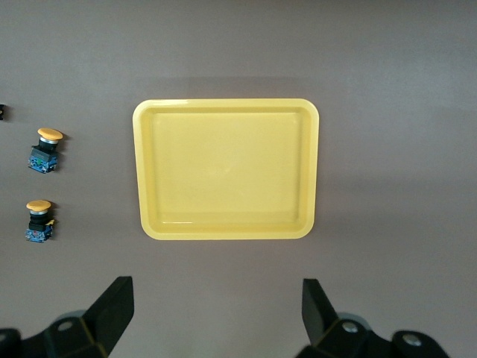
The distance from the fingertips to the tray at pixel 226,167 is forty-one centimetres.
